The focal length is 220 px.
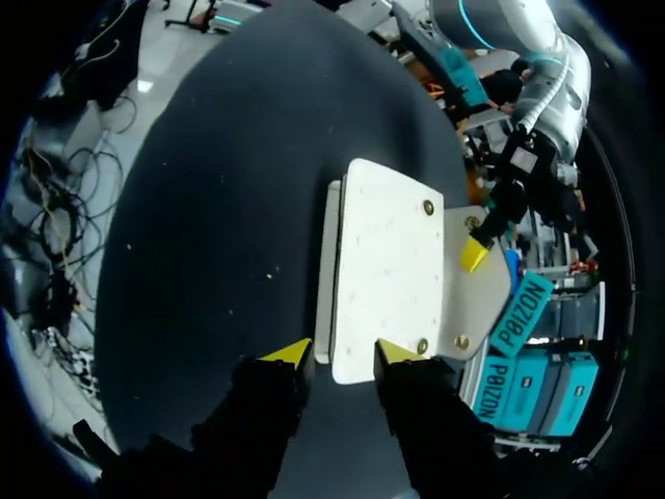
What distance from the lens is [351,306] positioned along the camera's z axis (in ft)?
0.57

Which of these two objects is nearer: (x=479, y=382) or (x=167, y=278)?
(x=167, y=278)

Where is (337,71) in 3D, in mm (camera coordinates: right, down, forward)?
(-12, -302, 260)

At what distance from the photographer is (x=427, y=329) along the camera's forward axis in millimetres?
213

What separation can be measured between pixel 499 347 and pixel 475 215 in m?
0.80

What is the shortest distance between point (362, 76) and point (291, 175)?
0.916 feet

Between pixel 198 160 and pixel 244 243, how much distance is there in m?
0.09

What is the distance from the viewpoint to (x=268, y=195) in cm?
19.0

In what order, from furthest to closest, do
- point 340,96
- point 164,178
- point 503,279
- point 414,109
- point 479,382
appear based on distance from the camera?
point 479,382, point 414,109, point 340,96, point 503,279, point 164,178

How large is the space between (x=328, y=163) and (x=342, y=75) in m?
0.19

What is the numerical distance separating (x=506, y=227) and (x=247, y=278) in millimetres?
284

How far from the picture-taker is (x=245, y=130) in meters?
0.17

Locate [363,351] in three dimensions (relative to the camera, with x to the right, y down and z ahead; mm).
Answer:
(16, 80, 177)

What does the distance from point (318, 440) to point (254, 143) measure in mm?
337

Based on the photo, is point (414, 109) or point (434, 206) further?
point (414, 109)

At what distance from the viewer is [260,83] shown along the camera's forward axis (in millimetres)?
179

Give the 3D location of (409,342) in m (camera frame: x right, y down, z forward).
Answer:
(0.065, 0.084, 0.202)

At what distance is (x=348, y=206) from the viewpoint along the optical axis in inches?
6.94

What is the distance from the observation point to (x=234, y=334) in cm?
16.1

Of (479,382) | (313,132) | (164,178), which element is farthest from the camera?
(479,382)

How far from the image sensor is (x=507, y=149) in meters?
0.17

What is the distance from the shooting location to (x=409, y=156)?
1.198 feet

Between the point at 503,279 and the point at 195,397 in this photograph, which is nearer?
the point at 195,397
